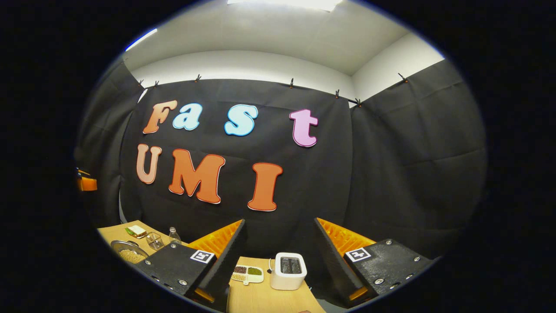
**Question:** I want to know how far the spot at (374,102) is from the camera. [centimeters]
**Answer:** 67.9

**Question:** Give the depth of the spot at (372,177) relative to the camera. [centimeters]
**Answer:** 66.0

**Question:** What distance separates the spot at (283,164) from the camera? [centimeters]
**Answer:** 72.9

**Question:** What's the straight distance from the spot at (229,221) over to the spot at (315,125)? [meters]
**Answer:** 0.818

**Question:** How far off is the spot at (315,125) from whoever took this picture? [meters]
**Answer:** 0.804

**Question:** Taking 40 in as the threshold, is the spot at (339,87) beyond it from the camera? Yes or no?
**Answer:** Yes.

